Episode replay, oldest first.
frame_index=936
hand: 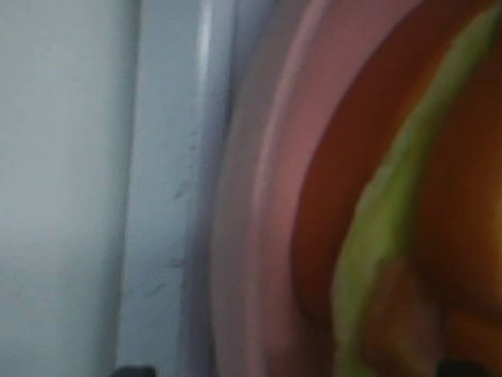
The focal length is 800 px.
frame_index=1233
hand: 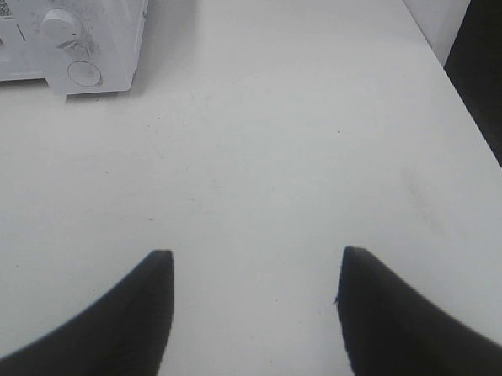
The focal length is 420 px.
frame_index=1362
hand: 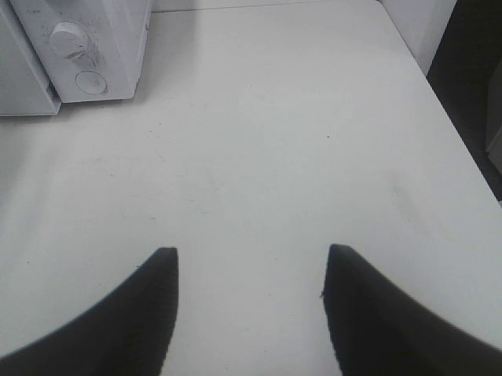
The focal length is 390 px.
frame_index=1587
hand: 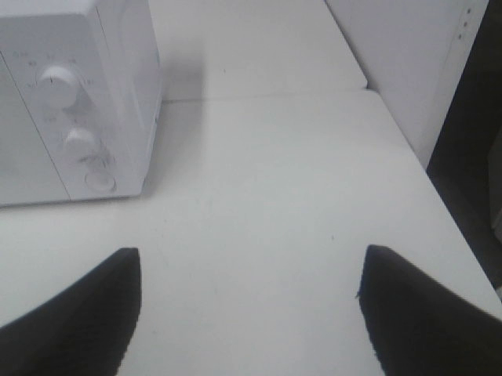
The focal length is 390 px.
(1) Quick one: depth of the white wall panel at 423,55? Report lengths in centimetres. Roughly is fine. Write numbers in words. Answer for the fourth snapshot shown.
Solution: Fifty-five centimetres
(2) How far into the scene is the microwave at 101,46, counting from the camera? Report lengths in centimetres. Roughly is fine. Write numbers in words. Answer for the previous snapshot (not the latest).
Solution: Forty-five centimetres
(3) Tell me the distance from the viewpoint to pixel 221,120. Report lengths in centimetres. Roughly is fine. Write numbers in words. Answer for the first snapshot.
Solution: Eighteen centimetres
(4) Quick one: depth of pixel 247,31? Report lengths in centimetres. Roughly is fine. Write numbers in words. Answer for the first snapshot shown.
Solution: Eighteen centimetres
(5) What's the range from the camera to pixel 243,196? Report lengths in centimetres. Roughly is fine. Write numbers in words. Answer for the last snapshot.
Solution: Fifty-four centimetres
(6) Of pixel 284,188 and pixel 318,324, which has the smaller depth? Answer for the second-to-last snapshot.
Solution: Pixel 318,324
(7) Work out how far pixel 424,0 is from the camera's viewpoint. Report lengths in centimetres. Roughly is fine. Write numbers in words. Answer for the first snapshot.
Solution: Twenty centimetres
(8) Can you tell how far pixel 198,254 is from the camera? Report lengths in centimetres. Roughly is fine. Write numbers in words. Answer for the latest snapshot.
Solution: Forty-seven centimetres
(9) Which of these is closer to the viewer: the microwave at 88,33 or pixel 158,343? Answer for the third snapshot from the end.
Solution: Pixel 158,343
